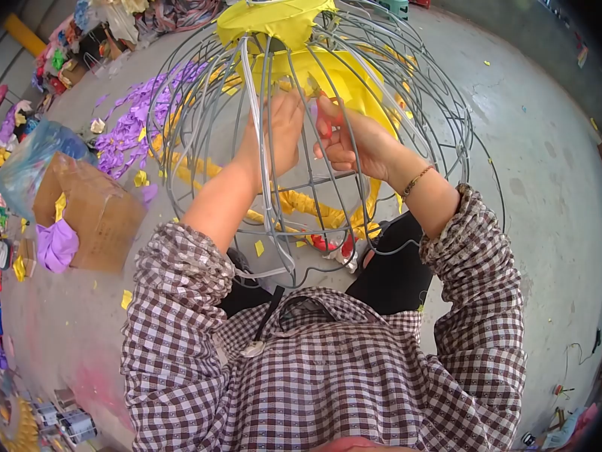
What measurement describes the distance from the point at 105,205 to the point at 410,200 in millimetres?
1211

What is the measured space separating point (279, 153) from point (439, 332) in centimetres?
35.1

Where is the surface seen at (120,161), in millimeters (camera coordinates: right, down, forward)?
(-1304, -490, 1271)

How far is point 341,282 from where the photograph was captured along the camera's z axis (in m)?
0.956

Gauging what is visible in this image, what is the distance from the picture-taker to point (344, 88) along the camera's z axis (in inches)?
13.72

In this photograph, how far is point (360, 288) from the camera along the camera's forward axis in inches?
61.37

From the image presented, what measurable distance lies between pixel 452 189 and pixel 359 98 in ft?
0.728

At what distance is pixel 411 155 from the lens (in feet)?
0.842

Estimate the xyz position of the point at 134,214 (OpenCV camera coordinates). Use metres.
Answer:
(-0.931, -0.072, 1.062)

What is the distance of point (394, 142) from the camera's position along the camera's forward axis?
0.257 meters

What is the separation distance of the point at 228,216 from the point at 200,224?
0.036 m

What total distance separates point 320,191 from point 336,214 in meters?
0.552

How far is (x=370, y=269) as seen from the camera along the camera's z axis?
1549 millimetres

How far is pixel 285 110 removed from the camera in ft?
0.949

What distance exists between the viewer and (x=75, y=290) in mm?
907

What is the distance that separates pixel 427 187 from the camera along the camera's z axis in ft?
0.823

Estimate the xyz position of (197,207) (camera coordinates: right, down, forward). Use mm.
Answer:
(-123, -23, 257)
